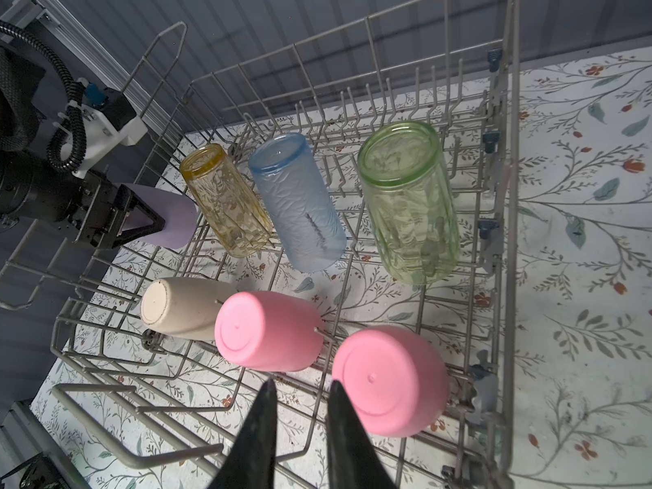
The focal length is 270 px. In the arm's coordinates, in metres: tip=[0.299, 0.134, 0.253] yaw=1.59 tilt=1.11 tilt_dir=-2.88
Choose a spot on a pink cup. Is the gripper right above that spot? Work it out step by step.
Pink cup: at (387, 367)
Spot straight below the gripper: (372, 414)
Gap right in the picture ~ 0.013 m
Gap up in the picture ~ 0.023 m
Picture right, in the arm's axes = (cos(yaw), sin(yaw)) = (cos(1.59), sin(1.59)) = (-0.019, 1.000)
Picture up, in the arm's axes = (-sin(yaw), cos(yaw)) = (-1.000, -0.019)
Move = gap right * picture right + gap up * picture up = 0.013 * (-0.019, 1.000) + 0.023 * (-1.000, -0.019) = (-0.023, 0.013) m
Target = tip + move = (0.299, 0.134) + (-0.023, 0.013) = (0.276, 0.147) m
Length of the move = sqrt((-0.023)**2 + 0.013**2) = 0.026 m
Lined up (within 0.02 m)? 0.026 >= 0.02, so no
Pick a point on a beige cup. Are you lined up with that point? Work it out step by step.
Beige cup: at (178, 309)
Spot straight below the gripper: (372, 414)
Gap right in the picture ~ -0.203 m
Gap up in the picture ~ 0.096 m
Picture right, in the arm's axes = (cos(yaw), sin(yaw)) = (cos(1.59), sin(1.59)) = (-0.019, 1.000)
Picture up, in the arm's axes = (-sin(yaw), cos(yaw)) = (-1.000, -0.019)
Move = gap right * picture right + gap up * picture up = -0.203 * (-0.019, 1.000) + 0.096 * (-1.000, -0.019) = (-0.092, -0.205) m
Target = tip + move = (0.299, 0.134) + (-0.092, -0.205) = (0.207, -0.071) m
Length of the move = sqrt((-0.092)**2 + (-0.205)**2) = 0.225 m
Lined up (within 0.02 m)? 0.225 >= 0.02, so no
